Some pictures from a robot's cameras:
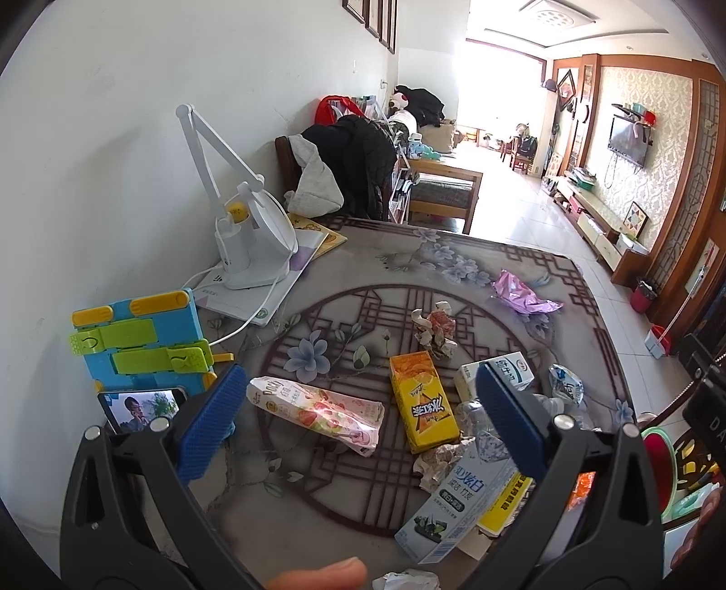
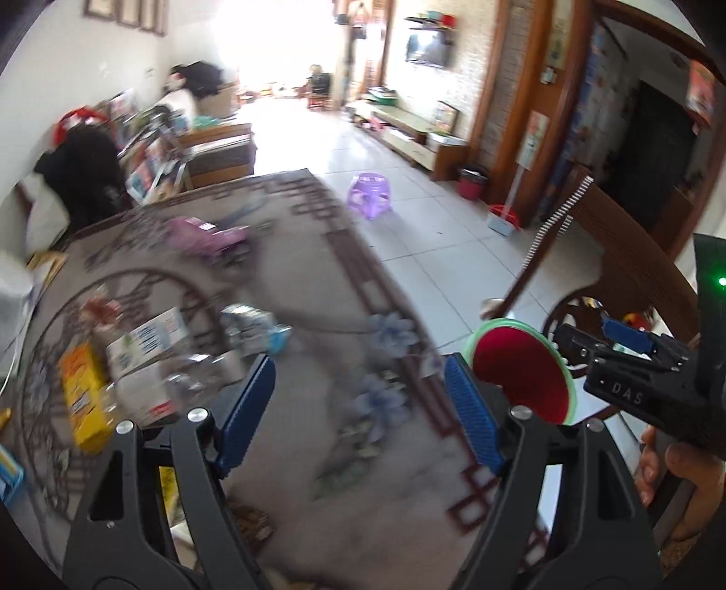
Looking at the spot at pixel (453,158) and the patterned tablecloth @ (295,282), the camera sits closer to the patterned tablecloth @ (295,282).
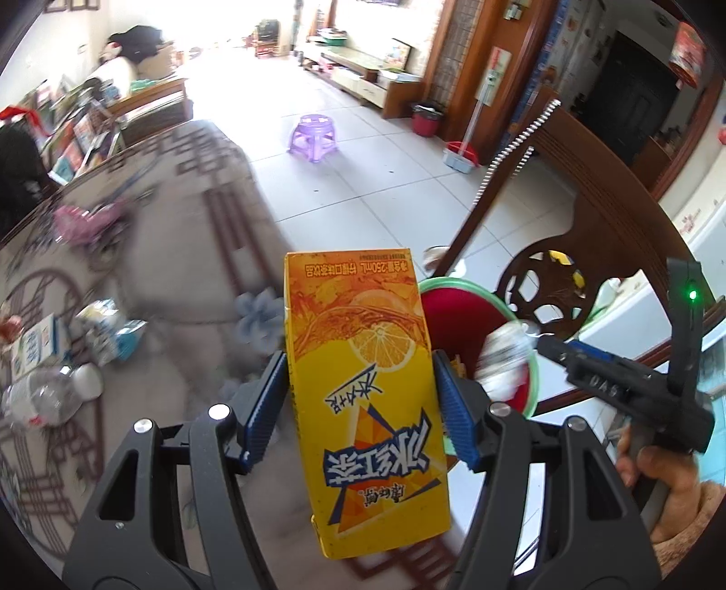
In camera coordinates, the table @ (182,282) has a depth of 246 mm.
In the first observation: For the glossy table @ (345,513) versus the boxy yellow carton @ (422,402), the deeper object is the boxy yellow carton.
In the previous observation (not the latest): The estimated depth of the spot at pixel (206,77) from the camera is 2085 mm.
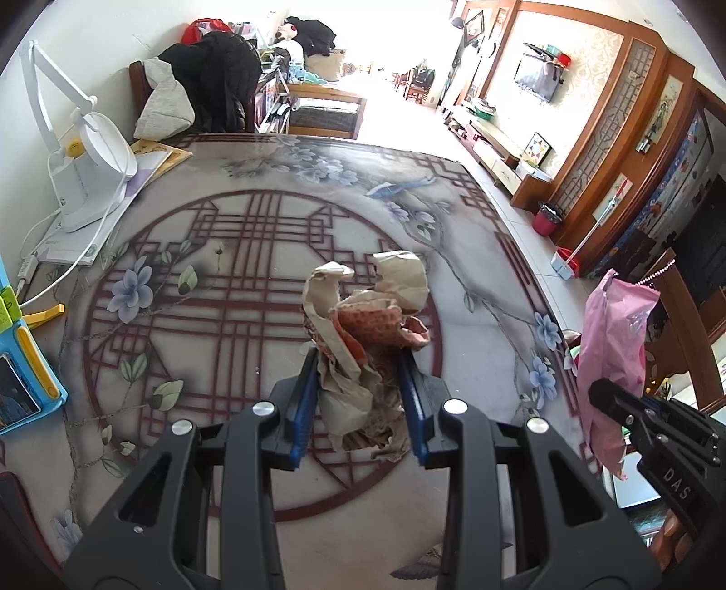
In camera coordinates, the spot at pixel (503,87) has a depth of 2566 mm.
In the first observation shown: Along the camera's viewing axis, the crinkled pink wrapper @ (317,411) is 282 mm out.
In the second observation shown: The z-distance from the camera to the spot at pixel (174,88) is 1782 mm.
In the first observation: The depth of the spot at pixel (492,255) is 624 mm.
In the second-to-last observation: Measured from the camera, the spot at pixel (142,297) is 228 mm away.
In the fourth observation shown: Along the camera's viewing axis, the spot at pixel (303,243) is 351 mm out.
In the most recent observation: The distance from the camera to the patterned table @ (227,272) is 298 mm.
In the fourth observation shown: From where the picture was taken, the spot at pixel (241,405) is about 216 mm away.
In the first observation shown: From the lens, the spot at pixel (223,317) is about 454 mm away.
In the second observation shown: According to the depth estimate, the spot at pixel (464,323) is 1296 mm from the camera.
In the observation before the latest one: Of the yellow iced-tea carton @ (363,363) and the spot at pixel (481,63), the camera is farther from the spot at pixel (481,63).
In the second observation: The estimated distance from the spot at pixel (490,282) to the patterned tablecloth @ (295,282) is 1424 mm.
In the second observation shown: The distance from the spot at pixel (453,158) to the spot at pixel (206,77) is 2795 mm.
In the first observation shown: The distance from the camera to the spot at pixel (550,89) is 3035 mm.
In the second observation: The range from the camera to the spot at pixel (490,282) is 1521 mm.
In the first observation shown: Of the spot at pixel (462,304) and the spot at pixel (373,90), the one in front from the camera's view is the spot at pixel (462,304).
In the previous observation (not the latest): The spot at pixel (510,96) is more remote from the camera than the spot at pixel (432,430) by 1296 mm.
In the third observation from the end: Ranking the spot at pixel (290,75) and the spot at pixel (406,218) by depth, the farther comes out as the spot at pixel (290,75).
